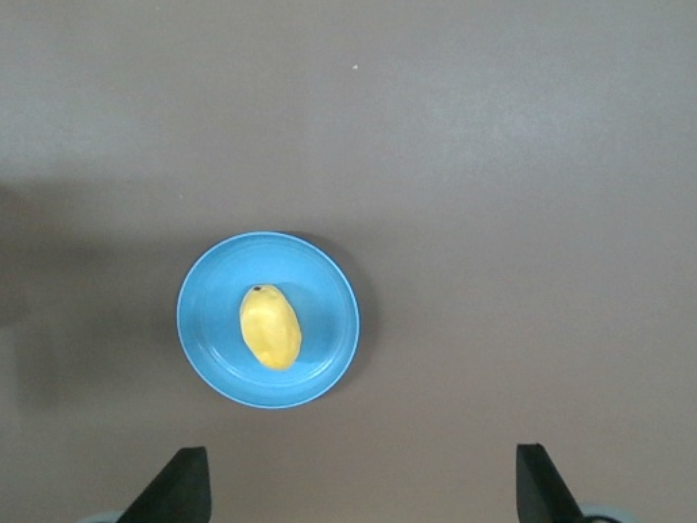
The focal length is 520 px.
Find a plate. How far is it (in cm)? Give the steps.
Location: (246, 261)
Edge pixels: (177, 319), (358, 319)
Apparent size = 358 - 177 = 181 px
Physical size ≈ 19.6 cm
Depth = focal length × physical size / apparent size = 520 × 19.6 / 181 = 56.3 cm
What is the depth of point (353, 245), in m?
0.563
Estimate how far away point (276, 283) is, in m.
0.566
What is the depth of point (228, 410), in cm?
60.0
